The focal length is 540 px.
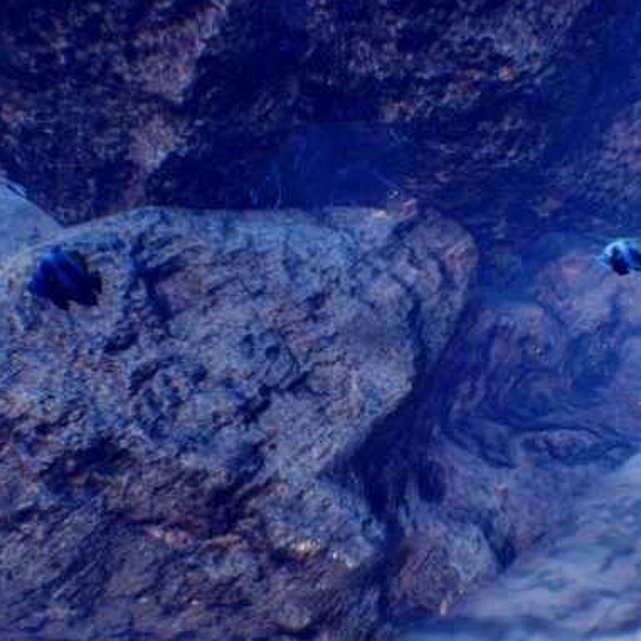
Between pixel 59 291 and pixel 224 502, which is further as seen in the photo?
pixel 224 502

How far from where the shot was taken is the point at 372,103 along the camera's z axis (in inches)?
161

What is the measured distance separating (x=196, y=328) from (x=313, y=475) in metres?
1.36

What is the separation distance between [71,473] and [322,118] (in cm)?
303

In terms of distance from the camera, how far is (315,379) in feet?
13.5

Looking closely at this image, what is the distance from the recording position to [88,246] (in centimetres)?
338

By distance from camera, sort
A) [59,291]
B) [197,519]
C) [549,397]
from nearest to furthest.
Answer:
[59,291], [197,519], [549,397]

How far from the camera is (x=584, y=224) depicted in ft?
19.5

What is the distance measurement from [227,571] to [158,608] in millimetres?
693

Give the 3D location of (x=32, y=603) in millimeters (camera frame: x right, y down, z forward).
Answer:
(-2166, 2137, 3861)

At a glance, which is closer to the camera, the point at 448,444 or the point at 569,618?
the point at 569,618

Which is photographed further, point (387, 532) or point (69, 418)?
point (387, 532)

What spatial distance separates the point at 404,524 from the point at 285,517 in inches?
40.0

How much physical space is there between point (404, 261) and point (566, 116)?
169cm

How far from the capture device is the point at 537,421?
6041 mm

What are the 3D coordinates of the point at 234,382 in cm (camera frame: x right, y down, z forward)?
(-61, 46, 383)

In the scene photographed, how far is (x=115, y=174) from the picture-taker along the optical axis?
402 cm

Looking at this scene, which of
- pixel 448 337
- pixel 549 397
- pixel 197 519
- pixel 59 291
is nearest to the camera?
pixel 59 291

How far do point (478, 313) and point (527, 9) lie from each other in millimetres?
2811

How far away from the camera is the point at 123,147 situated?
3.90m

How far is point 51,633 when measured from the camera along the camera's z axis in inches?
170

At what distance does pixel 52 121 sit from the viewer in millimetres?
3690

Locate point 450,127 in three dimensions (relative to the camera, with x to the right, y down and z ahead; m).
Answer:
(0.98, -1.42, 4.24)
